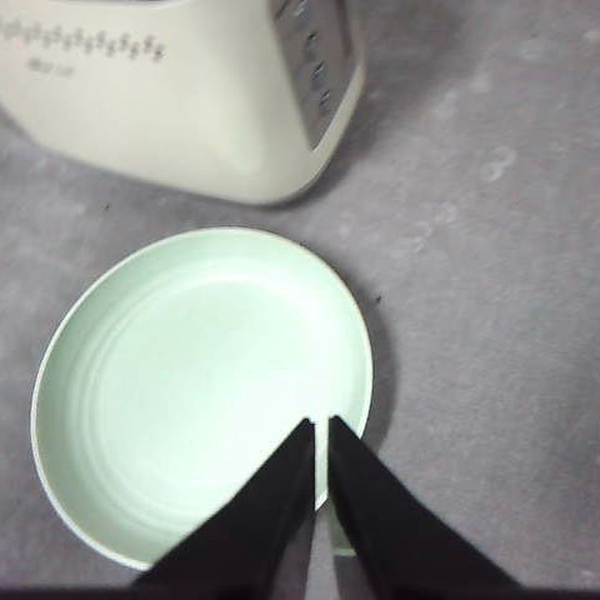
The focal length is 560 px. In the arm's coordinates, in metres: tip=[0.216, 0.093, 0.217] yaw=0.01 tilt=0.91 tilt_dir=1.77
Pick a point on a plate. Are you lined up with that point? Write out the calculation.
Plate: pixel (196, 388)
Spot straight below the gripper: (402, 542)
Offset right in the picture ≈ -0.118 m
Offset up in the picture ≈ 0.085 m
Picture right, in the arm's axes = (cos(yaw), sin(yaw)) = (cos(0.01), sin(0.01)) = (1.000, 0.010)
Picture up, in the arm's axes = (-sin(yaw), cos(yaw)) = (-0.010, 1.000)
Move = offset right × picture right + offset up × picture up = -0.118 × (1.000, 0.010) + 0.085 × (-0.010, 1.000) = (-0.119, 0.084) m
New position = tip + move = (0.216, 0.093) + (-0.119, 0.084) = (0.097, 0.177) m
Distance to move = √((-0.119)² + 0.084²) = 0.146 m
Lined up (within 0.02 m)? 0.146 ≥ 0.02, so no
